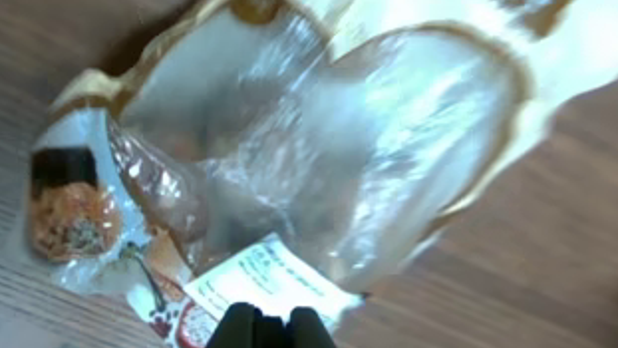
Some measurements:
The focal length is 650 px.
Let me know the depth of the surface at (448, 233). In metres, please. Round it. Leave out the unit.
0.26

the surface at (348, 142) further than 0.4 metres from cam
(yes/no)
no

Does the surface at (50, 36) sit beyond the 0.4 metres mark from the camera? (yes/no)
no

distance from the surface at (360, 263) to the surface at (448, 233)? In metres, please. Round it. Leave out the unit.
0.05

